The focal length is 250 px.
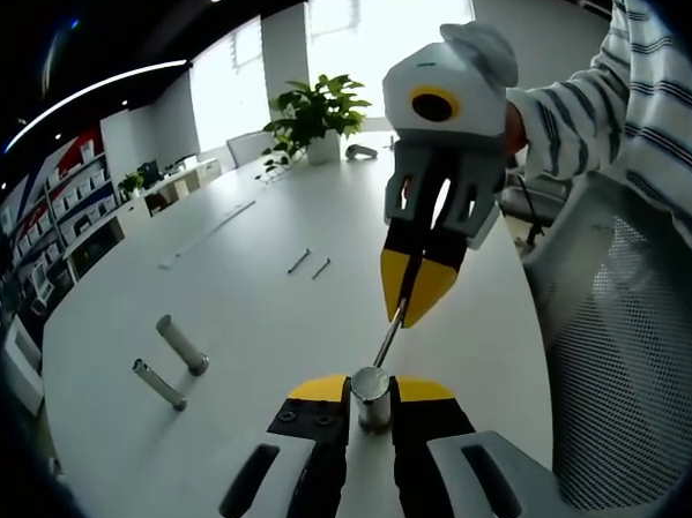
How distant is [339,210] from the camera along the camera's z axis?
0.461 m

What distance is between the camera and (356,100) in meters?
0.760

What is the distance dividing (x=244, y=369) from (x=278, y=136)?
825mm

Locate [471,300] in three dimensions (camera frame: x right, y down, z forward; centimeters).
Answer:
(13.1, 4.3, 22.8)

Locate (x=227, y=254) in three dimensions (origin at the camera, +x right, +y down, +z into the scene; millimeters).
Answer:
(-203, -10, 382)

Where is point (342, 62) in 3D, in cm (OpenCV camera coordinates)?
(-9.3, -210.6, 200.4)

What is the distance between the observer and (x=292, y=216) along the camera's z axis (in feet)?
1.544

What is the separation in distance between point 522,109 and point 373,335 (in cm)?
24.3

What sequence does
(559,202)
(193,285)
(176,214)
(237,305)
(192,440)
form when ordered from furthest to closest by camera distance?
(559,202), (176,214), (193,285), (237,305), (192,440)

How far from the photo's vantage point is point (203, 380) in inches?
7.29

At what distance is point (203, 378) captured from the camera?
7.31 inches

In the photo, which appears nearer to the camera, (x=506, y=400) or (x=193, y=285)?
(x=506, y=400)

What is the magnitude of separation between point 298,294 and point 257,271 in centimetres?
9.0

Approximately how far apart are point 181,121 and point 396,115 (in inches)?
195.87

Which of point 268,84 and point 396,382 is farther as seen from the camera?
point 268,84

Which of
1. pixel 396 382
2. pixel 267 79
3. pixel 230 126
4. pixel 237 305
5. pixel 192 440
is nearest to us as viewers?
pixel 396 382

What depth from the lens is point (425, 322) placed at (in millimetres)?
216

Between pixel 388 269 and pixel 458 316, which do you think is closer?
pixel 388 269

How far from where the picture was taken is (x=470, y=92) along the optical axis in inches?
3.69

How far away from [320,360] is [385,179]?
1.704ft

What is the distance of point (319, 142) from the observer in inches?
32.72

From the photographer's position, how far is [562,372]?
14.6 centimetres

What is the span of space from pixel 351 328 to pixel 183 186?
358.1 centimetres
